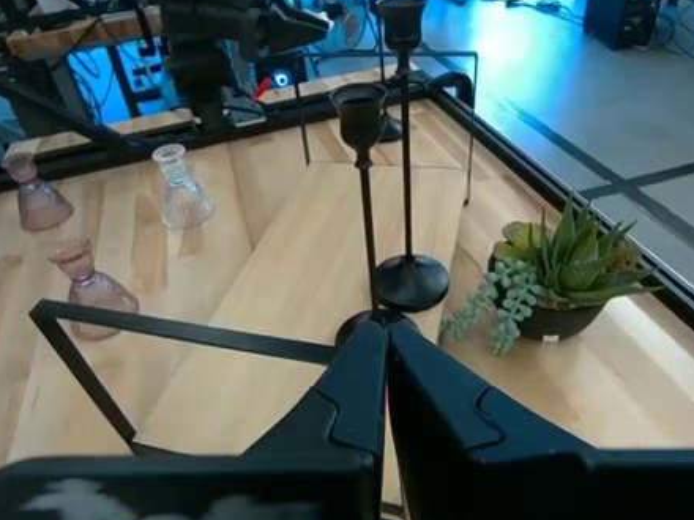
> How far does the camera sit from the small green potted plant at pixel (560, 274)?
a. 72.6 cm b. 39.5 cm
b
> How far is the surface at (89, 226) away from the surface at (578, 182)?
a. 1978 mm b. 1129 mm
a
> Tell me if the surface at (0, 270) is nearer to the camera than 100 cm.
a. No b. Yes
b
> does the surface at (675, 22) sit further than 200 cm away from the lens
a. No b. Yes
b
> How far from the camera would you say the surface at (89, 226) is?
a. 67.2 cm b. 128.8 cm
a
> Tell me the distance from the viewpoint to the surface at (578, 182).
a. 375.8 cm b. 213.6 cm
b
